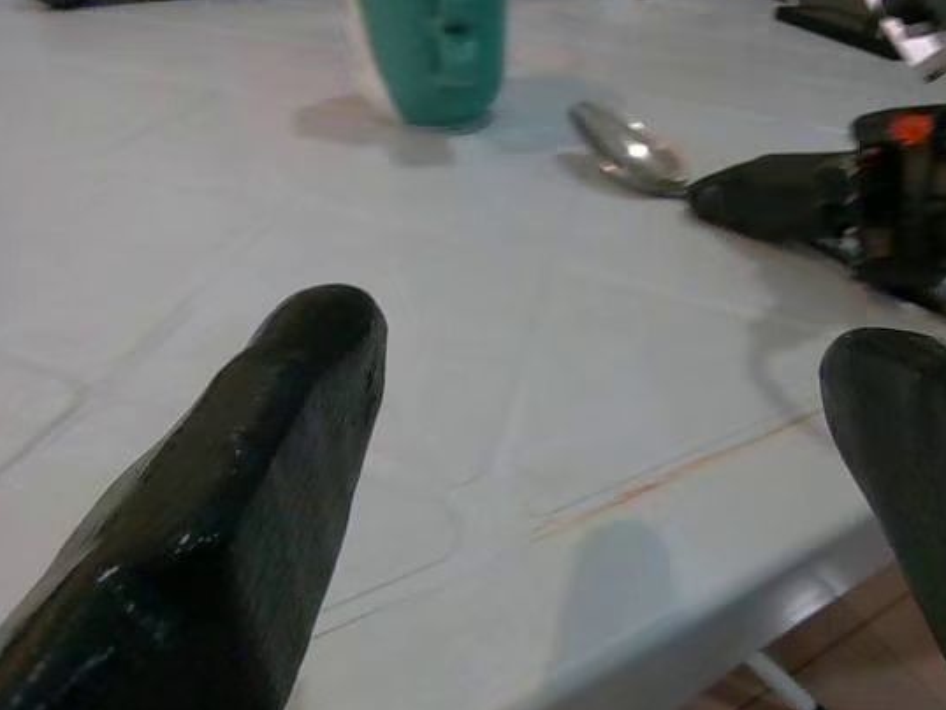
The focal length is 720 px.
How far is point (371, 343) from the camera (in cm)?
9.4
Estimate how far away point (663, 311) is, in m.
0.249
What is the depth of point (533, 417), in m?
0.201
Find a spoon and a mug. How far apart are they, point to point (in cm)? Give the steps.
Spoon: at (630, 152), depth ≈ 33.8 cm
Mug: at (429, 13), depth ≈ 31.8 cm
Difference across the image ≈ 10.8 cm
Depth difference = 33.8 - 31.8 = 2.0 cm
Total distance = √(difference across the image² + depth difference²) = √(10.8² + 2.0²) = 11.0 cm
